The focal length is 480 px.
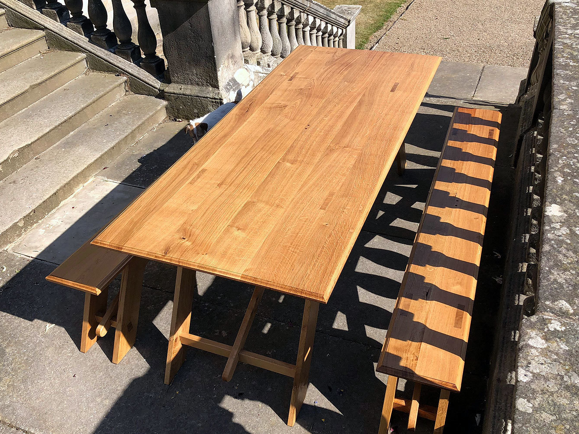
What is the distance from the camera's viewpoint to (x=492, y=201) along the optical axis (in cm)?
371

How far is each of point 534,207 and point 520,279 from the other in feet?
1.29

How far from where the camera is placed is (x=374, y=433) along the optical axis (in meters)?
2.31

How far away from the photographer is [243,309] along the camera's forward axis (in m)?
2.96

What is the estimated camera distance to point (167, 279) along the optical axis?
3181 millimetres

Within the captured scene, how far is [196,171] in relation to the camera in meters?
2.36

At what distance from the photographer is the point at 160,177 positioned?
91.7 inches

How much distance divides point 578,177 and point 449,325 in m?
0.79

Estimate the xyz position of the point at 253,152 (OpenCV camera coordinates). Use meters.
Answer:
(-0.19, -0.33, 2.49)

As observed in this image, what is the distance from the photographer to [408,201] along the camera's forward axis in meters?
3.80

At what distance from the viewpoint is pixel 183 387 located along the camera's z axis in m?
2.54

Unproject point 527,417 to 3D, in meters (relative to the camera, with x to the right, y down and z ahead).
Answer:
(0.54, 0.46, 1.10)

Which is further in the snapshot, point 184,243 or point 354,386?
point 354,386

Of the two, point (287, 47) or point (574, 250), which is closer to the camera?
point (574, 250)

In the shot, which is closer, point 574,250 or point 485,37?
point 574,250

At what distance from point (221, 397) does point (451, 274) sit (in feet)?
4.34

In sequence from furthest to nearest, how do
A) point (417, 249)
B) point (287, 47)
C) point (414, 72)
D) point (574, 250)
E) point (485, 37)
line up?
point (485, 37)
point (287, 47)
point (414, 72)
point (417, 249)
point (574, 250)

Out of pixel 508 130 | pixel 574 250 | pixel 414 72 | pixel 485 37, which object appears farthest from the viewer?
pixel 485 37

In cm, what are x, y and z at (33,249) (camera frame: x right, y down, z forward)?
(-180, 23, 339)

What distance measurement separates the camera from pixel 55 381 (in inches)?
101

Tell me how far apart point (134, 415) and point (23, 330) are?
0.97 metres

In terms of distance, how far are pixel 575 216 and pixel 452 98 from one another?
4.02m

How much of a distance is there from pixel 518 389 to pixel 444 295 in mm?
1092
